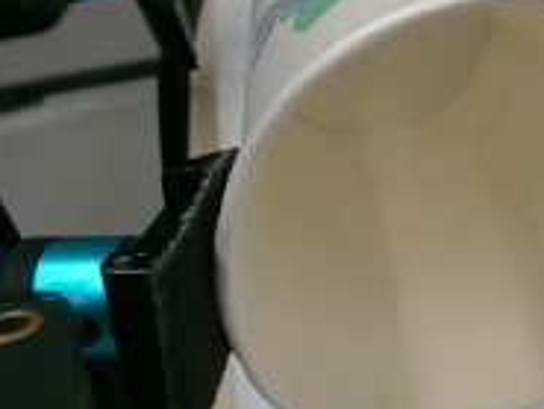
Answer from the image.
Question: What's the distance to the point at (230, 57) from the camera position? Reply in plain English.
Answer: Measured from the camera, the point at (230, 57) is 377mm away.

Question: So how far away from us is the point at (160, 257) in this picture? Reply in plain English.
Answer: Relative to the camera, the point at (160, 257) sits at a depth of 74mm.

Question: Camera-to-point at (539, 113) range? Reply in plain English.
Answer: The point at (539, 113) appears at a camera distance of 106mm.

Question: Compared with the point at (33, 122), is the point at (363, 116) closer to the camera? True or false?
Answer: True

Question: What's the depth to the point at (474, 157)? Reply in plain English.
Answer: From the lens, the point at (474, 157) is about 129mm away.

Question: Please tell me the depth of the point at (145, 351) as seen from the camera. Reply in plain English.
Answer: Relative to the camera, the point at (145, 351) sits at a depth of 74mm.

